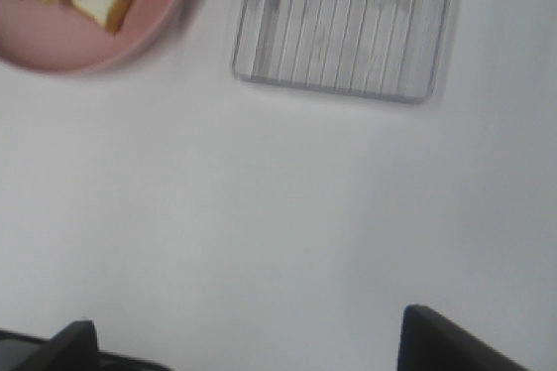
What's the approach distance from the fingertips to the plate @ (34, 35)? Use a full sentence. The forward offset of the plate @ (34, 35) from the gripper's fingertips along the tool axis is 33.2 cm.
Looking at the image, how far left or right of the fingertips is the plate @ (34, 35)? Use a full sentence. Relative to the jaws, the side-to-side position of the plate @ (34, 35) is 15.9 cm left.
